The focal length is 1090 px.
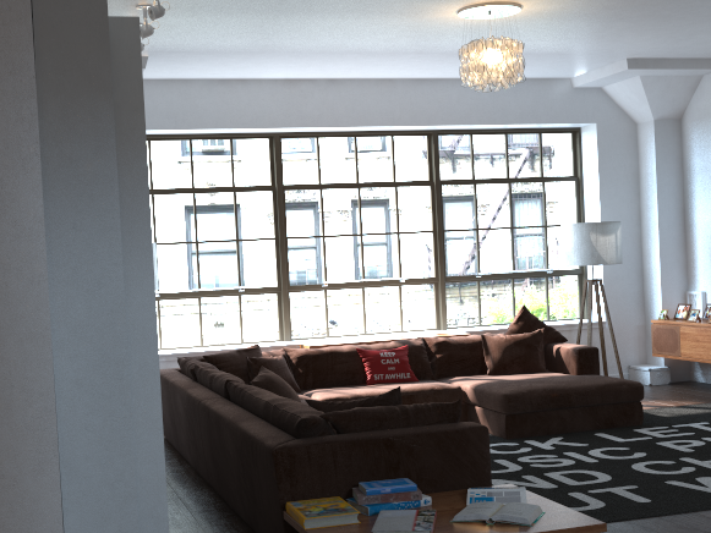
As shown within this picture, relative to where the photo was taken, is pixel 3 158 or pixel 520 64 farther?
pixel 520 64

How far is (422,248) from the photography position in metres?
10.5

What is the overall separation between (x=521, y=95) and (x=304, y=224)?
95.5 inches

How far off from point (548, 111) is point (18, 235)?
8.51 meters

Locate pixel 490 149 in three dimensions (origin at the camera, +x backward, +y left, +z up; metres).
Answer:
(-10.73, -1.32, 1.15)

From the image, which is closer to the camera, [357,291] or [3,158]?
[3,158]

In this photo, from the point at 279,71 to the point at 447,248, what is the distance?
8.13 ft

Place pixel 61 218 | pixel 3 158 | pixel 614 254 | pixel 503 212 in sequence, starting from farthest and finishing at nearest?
pixel 503 212, pixel 614 254, pixel 61 218, pixel 3 158

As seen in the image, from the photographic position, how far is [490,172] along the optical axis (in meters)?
10.7

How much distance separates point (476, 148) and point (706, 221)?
228 cm

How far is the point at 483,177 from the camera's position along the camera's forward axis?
10703 millimetres

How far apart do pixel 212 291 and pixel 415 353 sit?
2042 millimetres

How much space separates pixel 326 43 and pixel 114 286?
15.6 ft

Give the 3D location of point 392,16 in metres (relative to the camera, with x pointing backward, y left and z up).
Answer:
(-7.42, -0.25, 1.70)

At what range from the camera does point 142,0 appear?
6.60 m

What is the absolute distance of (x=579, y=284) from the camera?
36.1ft

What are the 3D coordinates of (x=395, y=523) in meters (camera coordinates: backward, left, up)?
(-4.26, -0.16, -1.02)

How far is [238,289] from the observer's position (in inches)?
390

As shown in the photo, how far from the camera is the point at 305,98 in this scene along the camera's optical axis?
977 cm

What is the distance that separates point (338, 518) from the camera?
174 inches

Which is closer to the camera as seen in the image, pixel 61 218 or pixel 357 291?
pixel 61 218

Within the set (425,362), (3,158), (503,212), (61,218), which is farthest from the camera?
(503,212)

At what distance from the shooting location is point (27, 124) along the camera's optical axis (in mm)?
2541
